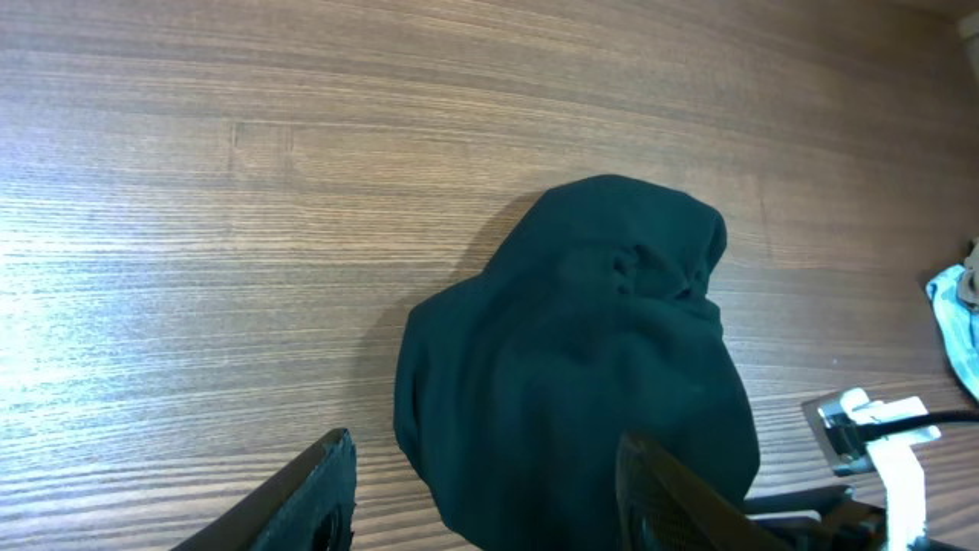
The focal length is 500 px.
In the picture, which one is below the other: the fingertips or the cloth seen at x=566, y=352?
The fingertips.
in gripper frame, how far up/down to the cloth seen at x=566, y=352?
Down 4.9 inches.
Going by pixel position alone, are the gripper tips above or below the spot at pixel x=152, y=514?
Above.
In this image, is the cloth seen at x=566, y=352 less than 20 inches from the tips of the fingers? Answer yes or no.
Yes.
